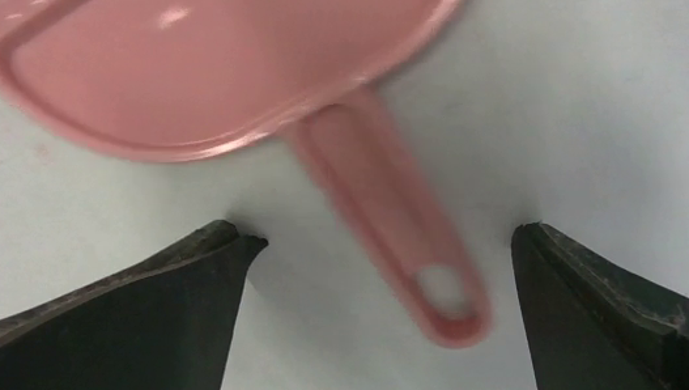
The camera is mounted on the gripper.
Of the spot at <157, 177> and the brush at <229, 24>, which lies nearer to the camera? The brush at <229, 24> is the nearer one.
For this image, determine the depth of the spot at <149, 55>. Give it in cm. Somewhere near 12.8 cm.
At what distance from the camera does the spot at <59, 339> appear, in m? 0.076 m, roughly.
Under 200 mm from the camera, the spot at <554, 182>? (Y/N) Y
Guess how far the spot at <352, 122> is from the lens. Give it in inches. Roughly 5.2 in from the viewpoint.
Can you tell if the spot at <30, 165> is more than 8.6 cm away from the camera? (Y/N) Y
